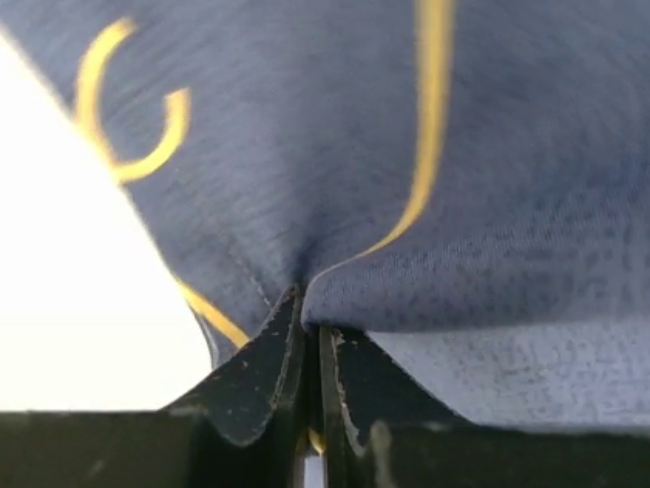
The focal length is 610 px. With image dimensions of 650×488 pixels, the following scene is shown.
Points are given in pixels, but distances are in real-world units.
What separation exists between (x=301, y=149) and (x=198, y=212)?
0.122 feet

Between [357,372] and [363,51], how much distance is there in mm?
59

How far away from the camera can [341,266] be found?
14.1 cm

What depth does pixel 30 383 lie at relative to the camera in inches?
9.98

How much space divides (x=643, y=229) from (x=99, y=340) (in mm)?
172

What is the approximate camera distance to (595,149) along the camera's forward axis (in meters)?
0.108

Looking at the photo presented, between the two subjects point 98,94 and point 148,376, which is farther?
point 148,376

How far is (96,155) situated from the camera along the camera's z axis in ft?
0.500

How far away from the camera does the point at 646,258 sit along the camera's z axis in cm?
11.7

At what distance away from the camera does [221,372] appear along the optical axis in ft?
0.298

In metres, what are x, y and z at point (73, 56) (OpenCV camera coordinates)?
(-0.057, -0.042, 0.134)

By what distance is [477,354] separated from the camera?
0.145 m

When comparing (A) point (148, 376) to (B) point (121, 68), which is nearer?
(B) point (121, 68)

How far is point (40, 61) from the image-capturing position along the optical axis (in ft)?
0.453

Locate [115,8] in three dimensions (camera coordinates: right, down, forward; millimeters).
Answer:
(-44, -49, 123)

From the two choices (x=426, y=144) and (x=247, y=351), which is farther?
(x=426, y=144)

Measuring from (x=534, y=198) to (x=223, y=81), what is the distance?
0.068m

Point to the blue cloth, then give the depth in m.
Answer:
(485, 64), 0.105 m
